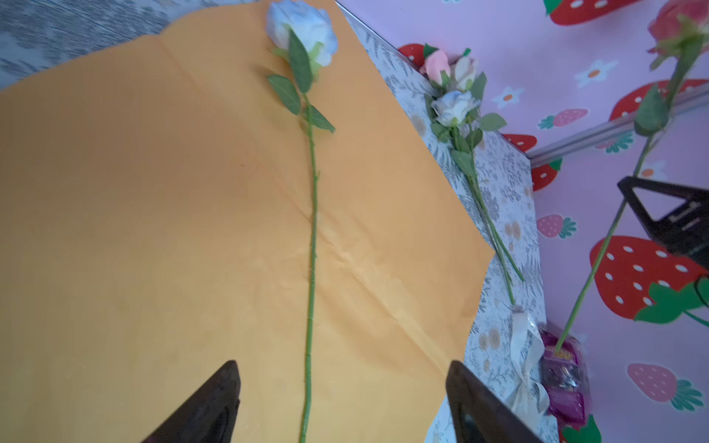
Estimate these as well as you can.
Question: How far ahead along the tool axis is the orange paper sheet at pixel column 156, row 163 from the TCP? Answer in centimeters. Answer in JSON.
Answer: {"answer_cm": 17.5}

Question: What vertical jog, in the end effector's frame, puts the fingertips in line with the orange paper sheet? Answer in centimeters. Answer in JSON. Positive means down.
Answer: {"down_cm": -3.7}

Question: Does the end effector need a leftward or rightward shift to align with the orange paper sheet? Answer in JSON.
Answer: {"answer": "left"}

